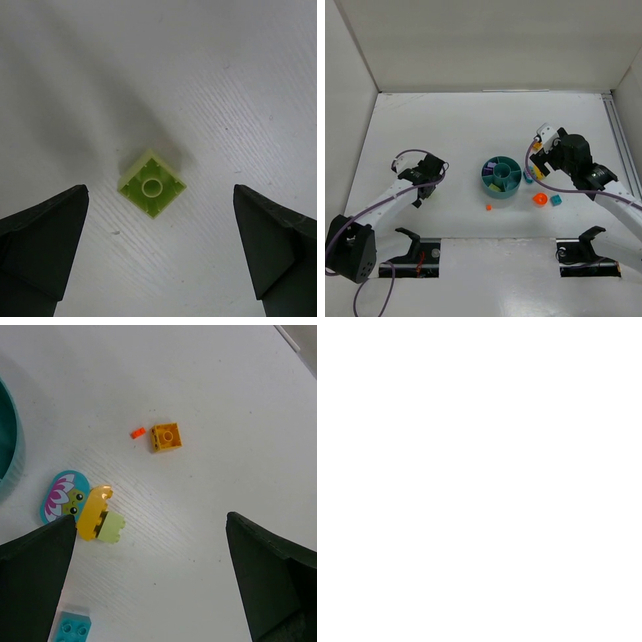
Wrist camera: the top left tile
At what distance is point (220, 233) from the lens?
0.201 m

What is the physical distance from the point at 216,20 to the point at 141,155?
0.098 metres

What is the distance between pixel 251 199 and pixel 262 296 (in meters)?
0.040

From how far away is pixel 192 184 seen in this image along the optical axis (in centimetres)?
18.7

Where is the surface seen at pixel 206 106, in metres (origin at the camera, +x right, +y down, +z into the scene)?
(0.032, -0.035, 0.172)

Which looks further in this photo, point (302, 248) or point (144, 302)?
point (144, 302)

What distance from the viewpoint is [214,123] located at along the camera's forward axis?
0.578 ft

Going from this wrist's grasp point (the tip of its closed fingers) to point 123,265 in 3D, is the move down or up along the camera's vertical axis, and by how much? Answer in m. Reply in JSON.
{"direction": "down", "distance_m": 0.064}

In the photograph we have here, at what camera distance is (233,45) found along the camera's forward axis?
6.43 inches

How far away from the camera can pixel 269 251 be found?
0.094 m

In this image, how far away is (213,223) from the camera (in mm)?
198

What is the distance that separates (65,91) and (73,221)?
0.264 feet

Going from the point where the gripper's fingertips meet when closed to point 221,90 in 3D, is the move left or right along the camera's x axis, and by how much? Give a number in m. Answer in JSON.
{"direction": "right", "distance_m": 0.041}

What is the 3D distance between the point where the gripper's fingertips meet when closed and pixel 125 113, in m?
0.055

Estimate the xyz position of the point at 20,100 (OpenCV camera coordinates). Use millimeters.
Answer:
(-84, -35, 160)

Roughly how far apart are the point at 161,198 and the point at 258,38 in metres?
0.121

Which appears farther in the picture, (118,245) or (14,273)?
(118,245)

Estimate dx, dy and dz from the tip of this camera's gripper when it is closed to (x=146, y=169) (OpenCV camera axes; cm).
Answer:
(-0.8, -1.1, 1.5)

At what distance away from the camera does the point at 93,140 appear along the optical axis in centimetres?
17.1

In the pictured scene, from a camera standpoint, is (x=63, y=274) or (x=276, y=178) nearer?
(x=63, y=274)

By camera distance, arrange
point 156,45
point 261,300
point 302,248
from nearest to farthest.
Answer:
point 302,248 < point 261,300 < point 156,45

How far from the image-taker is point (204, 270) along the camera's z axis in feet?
0.686

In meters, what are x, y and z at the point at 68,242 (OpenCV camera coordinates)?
(-0.042, 0.040, 0.123)

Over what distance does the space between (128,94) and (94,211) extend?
0.085 meters

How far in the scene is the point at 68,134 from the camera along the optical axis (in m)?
0.168

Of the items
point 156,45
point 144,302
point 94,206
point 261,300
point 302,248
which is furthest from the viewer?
point 144,302
